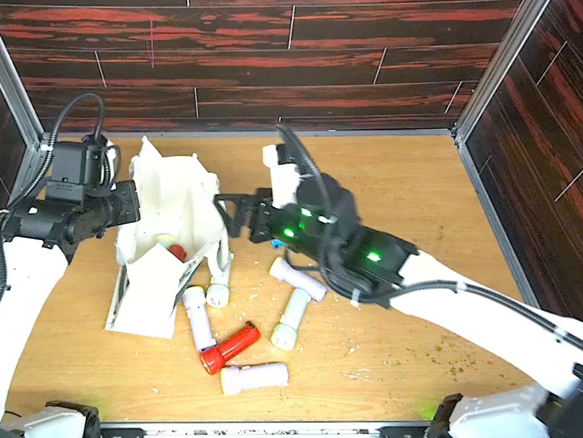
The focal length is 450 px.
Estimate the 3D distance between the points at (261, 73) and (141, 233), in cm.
47.4
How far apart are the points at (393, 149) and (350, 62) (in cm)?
28.2
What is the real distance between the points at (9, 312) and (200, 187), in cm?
45.5
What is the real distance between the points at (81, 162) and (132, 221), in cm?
15.3
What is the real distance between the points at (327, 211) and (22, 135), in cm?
99.0
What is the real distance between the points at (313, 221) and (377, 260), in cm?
9.0
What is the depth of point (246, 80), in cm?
109.8
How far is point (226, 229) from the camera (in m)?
0.650
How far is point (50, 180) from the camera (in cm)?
56.6
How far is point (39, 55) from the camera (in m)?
1.052
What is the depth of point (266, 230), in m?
0.640
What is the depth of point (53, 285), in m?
0.502
